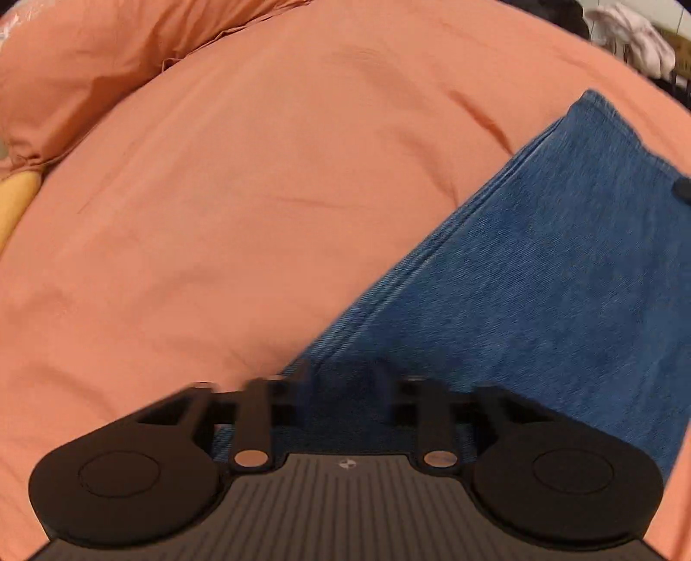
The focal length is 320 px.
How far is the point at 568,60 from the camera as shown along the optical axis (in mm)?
256

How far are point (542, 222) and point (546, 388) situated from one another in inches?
3.75

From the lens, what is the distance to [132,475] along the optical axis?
0.046 m

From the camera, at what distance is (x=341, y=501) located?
0.164 ft

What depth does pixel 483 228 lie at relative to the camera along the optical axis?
0.158 m

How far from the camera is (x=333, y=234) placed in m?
0.187

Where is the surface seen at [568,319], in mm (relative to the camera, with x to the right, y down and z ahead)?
(116, 15, 141)

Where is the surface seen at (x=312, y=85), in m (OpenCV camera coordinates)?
(-0.034, -0.192, 0.254)

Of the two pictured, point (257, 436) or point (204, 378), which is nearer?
point (257, 436)

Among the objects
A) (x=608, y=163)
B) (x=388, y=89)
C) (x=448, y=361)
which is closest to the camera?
(x=448, y=361)

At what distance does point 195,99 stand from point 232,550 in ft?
1.265

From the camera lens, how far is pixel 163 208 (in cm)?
21.8

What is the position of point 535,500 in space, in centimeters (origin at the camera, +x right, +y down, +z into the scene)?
(3.5, 3.9, 4.3)

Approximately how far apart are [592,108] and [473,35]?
182mm

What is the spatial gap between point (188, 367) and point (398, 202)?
160mm

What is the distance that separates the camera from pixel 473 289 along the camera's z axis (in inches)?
5.79

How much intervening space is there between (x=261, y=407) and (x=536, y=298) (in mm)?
140

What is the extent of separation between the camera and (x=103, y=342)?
0.180 meters

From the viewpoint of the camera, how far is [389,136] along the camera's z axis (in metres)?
0.213

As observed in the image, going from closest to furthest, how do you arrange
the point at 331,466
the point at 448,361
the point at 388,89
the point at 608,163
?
the point at 331,466
the point at 448,361
the point at 608,163
the point at 388,89

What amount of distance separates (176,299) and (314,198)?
11.1cm

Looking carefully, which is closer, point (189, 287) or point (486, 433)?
point (486, 433)

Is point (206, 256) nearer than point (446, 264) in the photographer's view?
No
